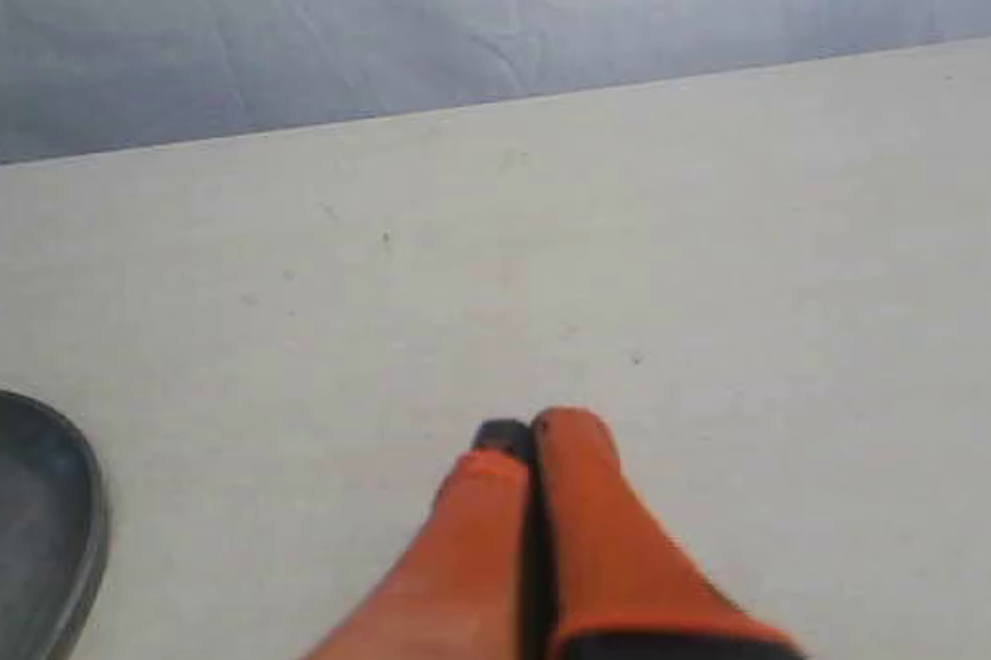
Say the move that gets the fingers lined up with the plate near [14, 551].
18.6 centimeters to the left; 15.5 centimeters down

What's the along-axis gap between the gripper tips and the plate near [14, 551]?
18.7 centimeters

